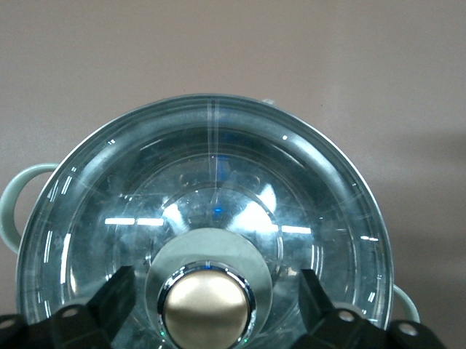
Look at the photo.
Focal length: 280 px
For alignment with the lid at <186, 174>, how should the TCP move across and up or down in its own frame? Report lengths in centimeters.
left: 2 and up: 6
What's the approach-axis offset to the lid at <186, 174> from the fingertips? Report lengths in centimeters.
4
